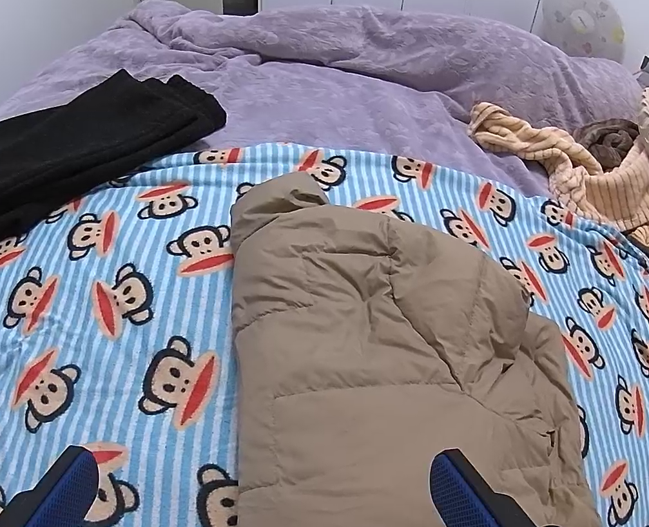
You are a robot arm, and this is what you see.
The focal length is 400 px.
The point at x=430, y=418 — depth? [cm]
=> Its depth is about 23.5 cm.
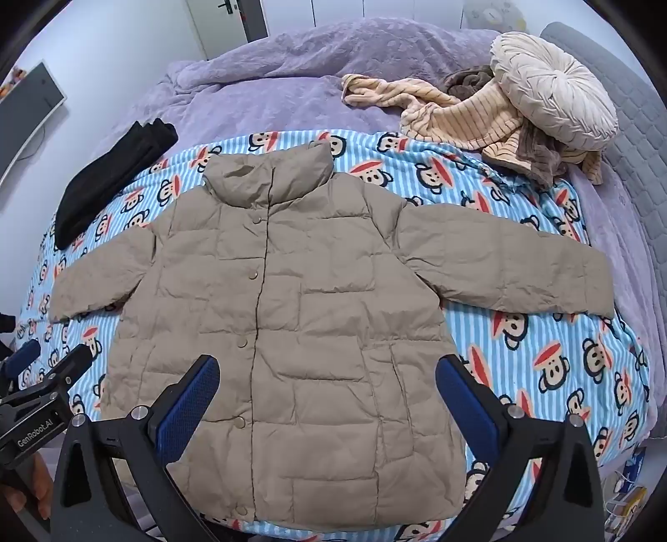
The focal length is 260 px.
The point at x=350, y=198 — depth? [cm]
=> Its depth is about 39.4 cm.
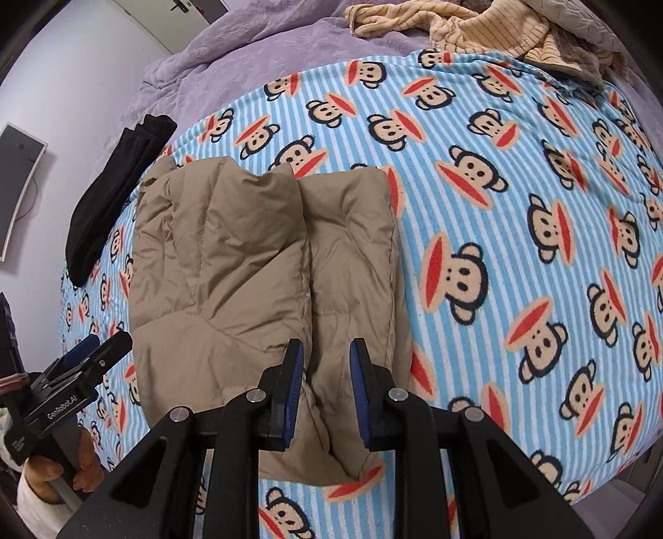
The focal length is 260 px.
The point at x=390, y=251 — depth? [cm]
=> Its depth is about 17.8 cm.
